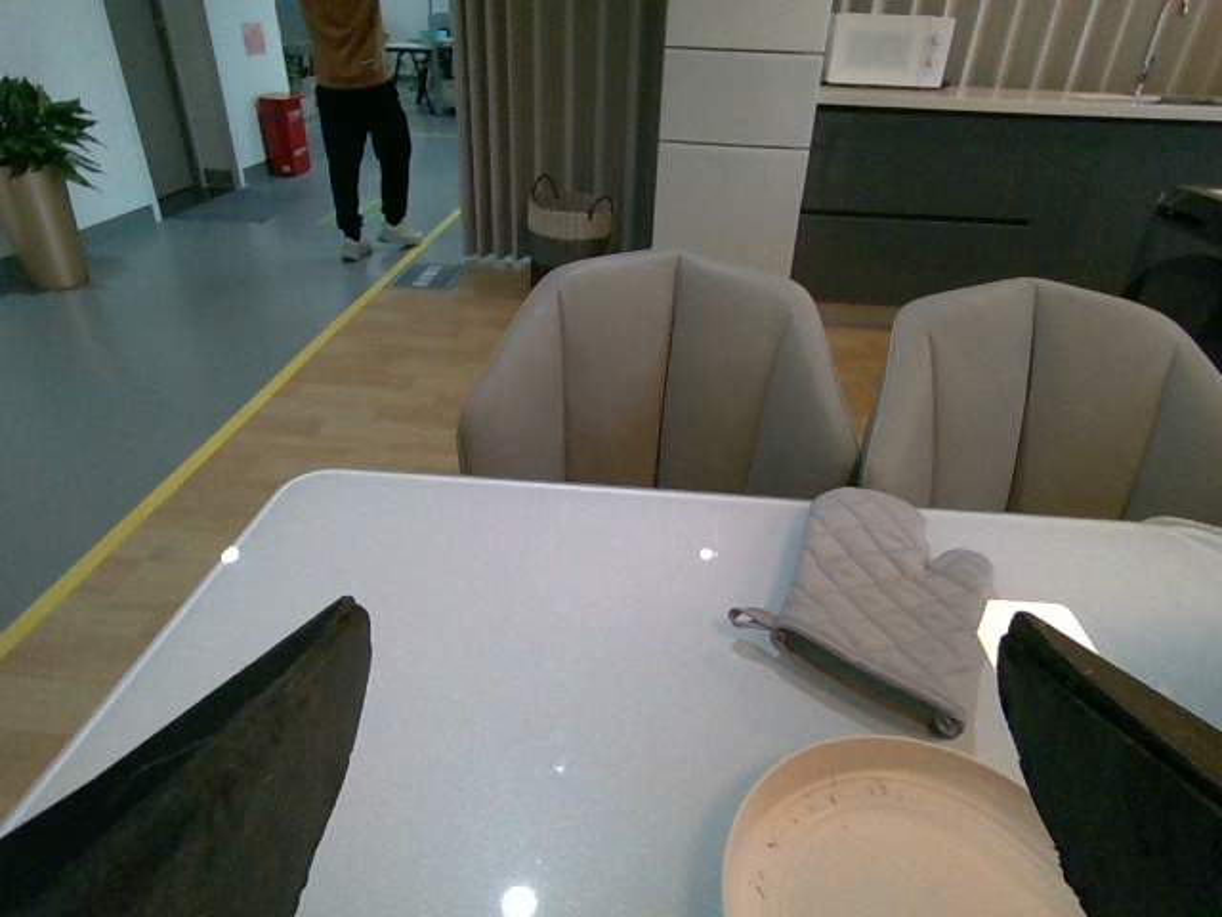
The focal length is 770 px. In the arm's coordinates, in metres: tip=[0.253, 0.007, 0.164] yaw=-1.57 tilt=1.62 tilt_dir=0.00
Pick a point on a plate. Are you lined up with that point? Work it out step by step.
Plate: at (766, 860)
Where the gripper would land if it went straight down: below the image
Offset right in the image ≈ 0.090 m
Offset up in the image ≈ 0.196 m
Image right, in the arm's axes = (cos(yaw), sin(yaw)) = (cos(-1.57), sin(-1.57)) = (0.001, -1.000)
Image up, in the arm's axes = (-sin(yaw), cos(yaw)) = (1.000, 0.001)
Move = offset right × image right + offset up × image up = 0.090 × (0.001, -1.000) + 0.196 × (1.000, 0.001) = (0.196, -0.090) m
Goal = tip + move = (0.253, 0.007) + (0.196, -0.090) = (0.449, -0.083) m
Distance to move = √(0.196² + (-0.090)²) = 0.216 m
Lined up (within 0.02 m)? 0.216 ≥ 0.02, so no
